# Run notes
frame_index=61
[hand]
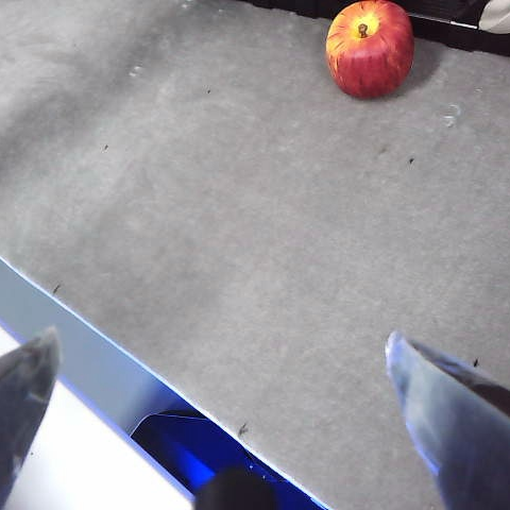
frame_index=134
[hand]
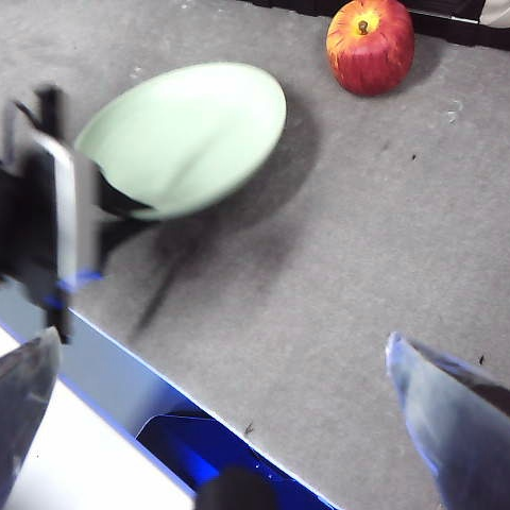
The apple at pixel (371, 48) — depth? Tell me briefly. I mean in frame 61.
36.9 cm, roughly.
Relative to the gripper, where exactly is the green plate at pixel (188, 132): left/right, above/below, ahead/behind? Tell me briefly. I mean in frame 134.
You'd move 3.6 cm to the left, 1.5 cm up and 35.7 cm forward.
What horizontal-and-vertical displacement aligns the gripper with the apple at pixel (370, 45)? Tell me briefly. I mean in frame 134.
Move 11.0 cm to the right and 8.8 cm up.
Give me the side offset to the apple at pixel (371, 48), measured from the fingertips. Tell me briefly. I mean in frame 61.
About 11.1 cm to the right, I think.
